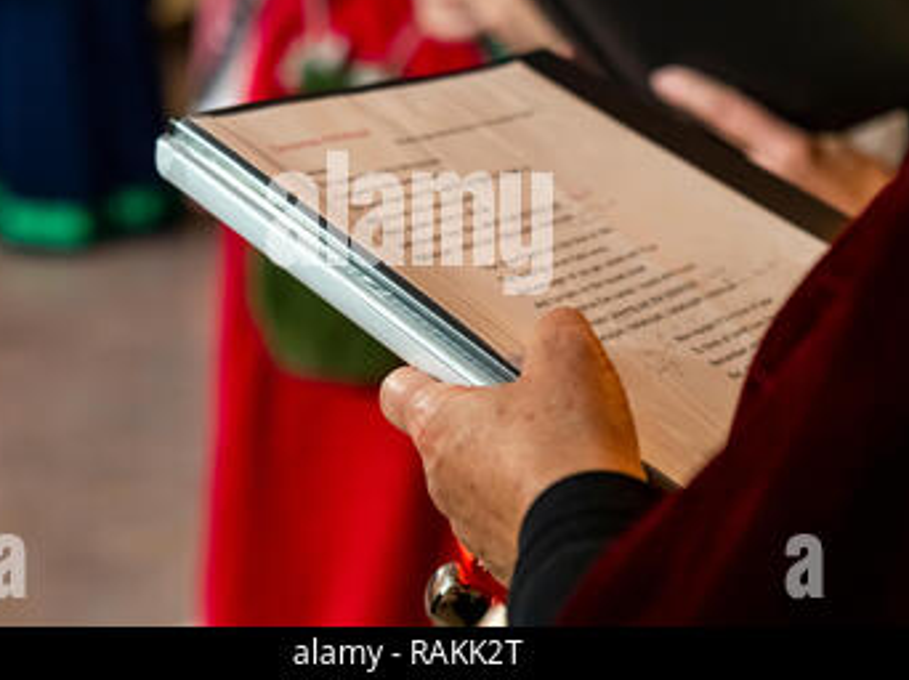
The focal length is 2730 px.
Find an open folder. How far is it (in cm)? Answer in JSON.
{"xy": [519, 229], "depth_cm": 122.5}
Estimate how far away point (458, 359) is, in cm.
115.7
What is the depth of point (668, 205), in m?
1.300
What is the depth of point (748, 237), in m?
1.305
